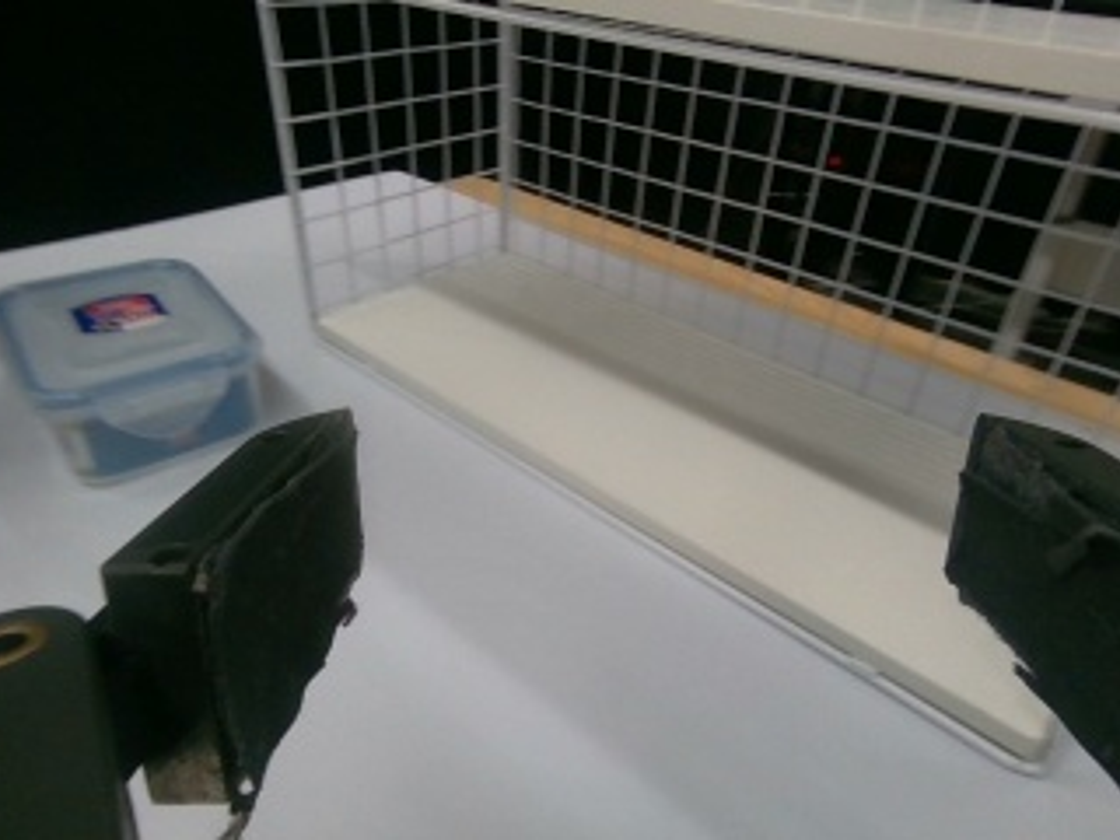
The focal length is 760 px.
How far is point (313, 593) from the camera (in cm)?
8.4
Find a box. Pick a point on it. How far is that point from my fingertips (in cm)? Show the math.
Where the fingertips would meet: pixel (639, 478), depth ≈ 11.2 cm
Box: pixel (131, 348), depth ≈ 32.1 cm
Ahead = object depth − fingertip depth = 32.1 − 11.2 = 20.9 cm
Right of the fingertips ≈ -19.9 cm
Down from the fingertips ≈ -4.0 cm
Straight-line distance = √(ahead² + right² + down²) = √(20.9² + (-19.9)² + (-4.0)²) = 29.1 cm
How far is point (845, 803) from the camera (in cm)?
22.7
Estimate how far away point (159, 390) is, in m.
0.31
